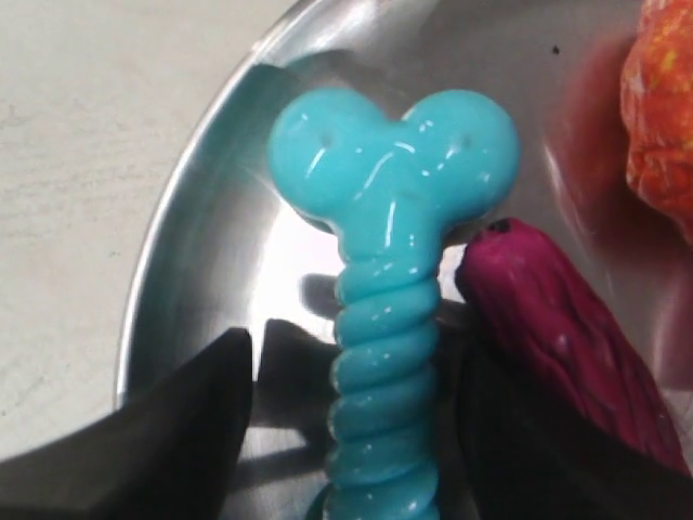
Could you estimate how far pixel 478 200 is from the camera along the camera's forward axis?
0.12 metres

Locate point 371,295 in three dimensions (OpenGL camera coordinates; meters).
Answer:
(0.006, -0.013, -0.118)

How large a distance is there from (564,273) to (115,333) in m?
0.11

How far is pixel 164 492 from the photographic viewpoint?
67mm

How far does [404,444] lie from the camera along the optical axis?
112mm

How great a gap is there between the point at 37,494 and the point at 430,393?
0.08 meters

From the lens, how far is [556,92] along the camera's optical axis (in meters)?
0.14

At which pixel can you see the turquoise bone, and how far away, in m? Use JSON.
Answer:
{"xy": [388, 325], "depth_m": 0.116}

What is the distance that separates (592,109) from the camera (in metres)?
0.14

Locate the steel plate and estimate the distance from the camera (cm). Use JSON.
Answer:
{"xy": [206, 217], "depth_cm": 13.4}

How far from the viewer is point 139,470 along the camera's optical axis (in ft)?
0.20

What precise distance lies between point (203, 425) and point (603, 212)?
11.1 centimetres

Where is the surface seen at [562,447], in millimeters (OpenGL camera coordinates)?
(30, -29, -75)

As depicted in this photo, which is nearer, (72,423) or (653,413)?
(653,413)

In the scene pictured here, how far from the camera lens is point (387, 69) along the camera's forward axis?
0.14 meters

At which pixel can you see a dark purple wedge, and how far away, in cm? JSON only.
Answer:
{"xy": [563, 336], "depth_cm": 10.6}

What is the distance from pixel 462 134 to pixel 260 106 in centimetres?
5.1

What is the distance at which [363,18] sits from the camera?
139 mm

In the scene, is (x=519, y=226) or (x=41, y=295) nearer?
(x=519, y=226)
